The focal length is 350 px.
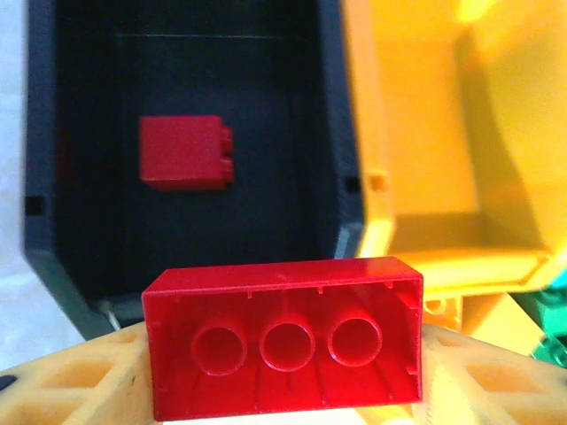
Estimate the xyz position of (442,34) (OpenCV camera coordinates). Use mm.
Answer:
(107, -119, 231)

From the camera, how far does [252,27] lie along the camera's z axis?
21.0cm

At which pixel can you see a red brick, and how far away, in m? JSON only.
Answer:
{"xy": [282, 341], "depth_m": 0.084}

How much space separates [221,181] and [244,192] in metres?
0.026

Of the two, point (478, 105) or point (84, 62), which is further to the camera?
point (478, 105)

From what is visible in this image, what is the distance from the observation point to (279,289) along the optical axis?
0.083 metres

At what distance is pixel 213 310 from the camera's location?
0.272 feet

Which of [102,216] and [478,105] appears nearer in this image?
[102,216]

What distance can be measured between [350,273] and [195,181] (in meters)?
0.114

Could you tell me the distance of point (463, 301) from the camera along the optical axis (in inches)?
7.88

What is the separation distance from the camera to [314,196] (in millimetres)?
172

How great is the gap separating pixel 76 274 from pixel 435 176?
0.205 m

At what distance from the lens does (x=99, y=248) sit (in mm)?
157

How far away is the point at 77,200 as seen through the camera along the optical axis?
5.47 inches

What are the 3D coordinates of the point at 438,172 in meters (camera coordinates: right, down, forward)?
(0.100, -0.026, 0.224)

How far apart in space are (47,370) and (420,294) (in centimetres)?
8.0

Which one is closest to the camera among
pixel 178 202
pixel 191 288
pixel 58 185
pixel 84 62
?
pixel 191 288

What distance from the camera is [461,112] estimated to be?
23.2 cm
